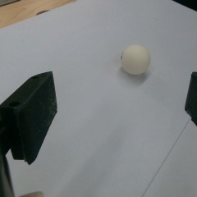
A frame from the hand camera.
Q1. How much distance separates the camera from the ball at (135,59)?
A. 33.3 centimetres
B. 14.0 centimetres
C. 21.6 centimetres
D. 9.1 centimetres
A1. C

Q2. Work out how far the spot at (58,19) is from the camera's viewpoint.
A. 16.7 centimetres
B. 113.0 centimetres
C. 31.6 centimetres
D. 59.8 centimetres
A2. C

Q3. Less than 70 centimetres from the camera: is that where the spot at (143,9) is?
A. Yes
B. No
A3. A

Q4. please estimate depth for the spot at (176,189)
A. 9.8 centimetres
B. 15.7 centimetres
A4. B

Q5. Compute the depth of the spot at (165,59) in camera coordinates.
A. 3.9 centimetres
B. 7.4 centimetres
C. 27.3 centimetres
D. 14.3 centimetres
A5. C

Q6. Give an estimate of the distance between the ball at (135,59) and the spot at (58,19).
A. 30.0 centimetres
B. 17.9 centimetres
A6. B

